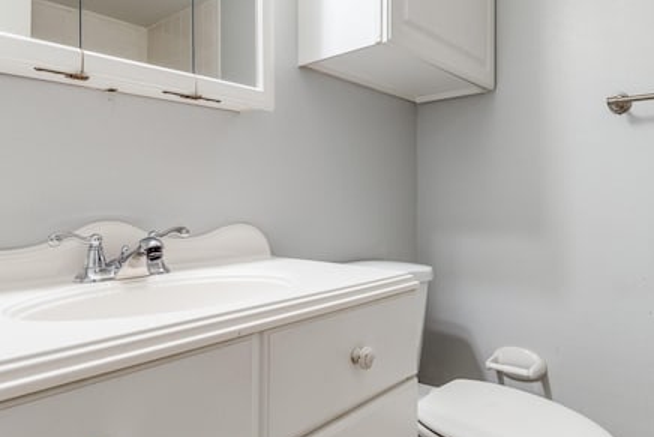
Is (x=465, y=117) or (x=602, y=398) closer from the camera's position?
(x=602, y=398)

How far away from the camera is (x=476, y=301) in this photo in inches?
59.8

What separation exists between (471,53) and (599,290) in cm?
82

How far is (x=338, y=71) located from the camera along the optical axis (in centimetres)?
129

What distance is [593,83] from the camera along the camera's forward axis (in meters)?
1.24

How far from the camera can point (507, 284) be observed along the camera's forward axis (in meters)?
1.44

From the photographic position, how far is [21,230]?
32.3 inches

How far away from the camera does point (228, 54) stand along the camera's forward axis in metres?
1.04

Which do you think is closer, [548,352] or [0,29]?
[0,29]

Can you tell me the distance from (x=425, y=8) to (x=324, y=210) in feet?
2.05

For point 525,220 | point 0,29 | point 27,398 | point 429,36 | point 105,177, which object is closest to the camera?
point 27,398

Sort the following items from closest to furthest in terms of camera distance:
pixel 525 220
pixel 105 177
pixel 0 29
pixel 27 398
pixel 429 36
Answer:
pixel 27 398, pixel 0 29, pixel 105 177, pixel 429 36, pixel 525 220

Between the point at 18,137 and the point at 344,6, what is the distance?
758 mm

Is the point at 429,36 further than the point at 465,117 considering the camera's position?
No

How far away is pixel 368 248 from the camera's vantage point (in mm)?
1472

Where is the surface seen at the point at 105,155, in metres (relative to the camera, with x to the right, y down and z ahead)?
(-0.42, -0.12, 0.90)

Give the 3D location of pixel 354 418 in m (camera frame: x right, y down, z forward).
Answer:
(0.05, 0.32, 0.74)

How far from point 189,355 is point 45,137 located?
1.79 feet

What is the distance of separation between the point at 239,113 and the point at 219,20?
0.21m

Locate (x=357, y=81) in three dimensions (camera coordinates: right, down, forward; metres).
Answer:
(0.10, -0.43, 1.39)

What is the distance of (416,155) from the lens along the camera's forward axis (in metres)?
1.67

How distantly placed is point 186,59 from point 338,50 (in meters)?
0.38

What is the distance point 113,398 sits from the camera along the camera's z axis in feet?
1.57
